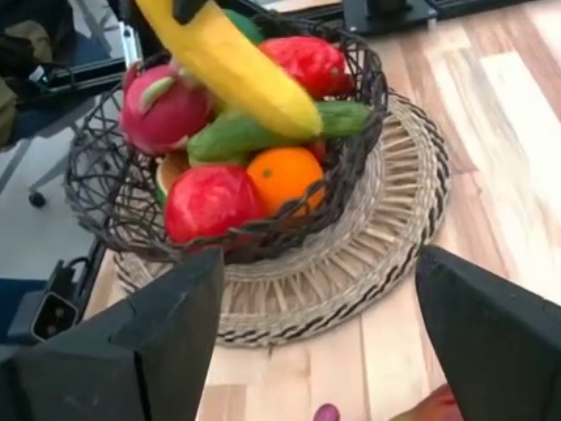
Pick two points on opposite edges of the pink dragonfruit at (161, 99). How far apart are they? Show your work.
Real size: about 8.0 cm
Endpoints: (151, 69), (177, 147)
Size in pixels = sqrt((177 - 151)^2 + (147 - 69)^2) = 82 px
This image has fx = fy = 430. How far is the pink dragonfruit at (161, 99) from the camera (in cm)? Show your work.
Depth = focal length * real size / size in pixels = 430 * 8.0 / 82 = 42.0 cm
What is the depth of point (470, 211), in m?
0.40
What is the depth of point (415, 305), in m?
0.35
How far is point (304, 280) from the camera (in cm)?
39.1
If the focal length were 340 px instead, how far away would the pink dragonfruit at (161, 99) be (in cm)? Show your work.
Depth = focal length * real size / size in pixels = 340 * 8.0 / 82 = 33.2 cm
